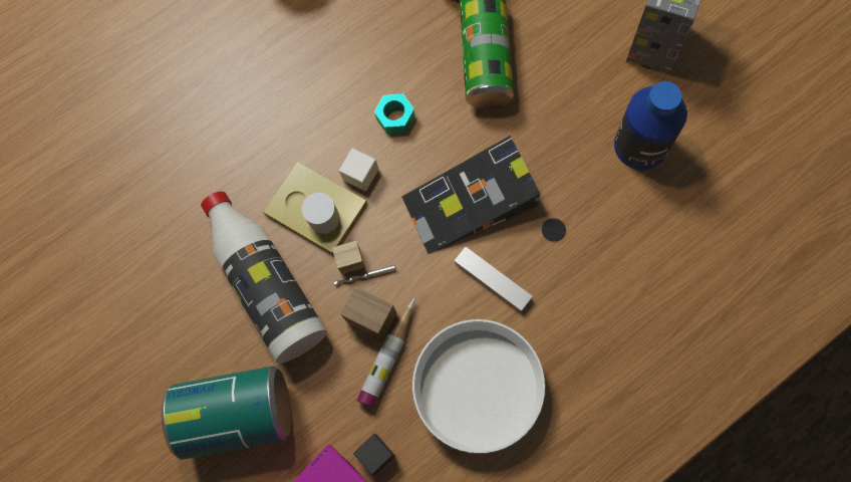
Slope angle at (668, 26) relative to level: 90 deg
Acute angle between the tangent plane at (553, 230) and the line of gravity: 90 deg
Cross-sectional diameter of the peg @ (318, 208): 0.03 m
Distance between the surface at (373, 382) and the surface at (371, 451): 0.07 m
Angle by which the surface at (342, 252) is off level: 0 deg
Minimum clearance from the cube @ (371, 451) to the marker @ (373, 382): 0.03 m
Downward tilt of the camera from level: 73 deg
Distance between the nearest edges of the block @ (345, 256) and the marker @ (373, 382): 0.06 m
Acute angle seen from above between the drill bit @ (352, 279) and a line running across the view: 14 deg
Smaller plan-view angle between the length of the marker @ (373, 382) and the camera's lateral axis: 65 deg
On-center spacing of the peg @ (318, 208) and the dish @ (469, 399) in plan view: 0.25 m
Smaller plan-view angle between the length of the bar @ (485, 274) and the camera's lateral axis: 39 deg
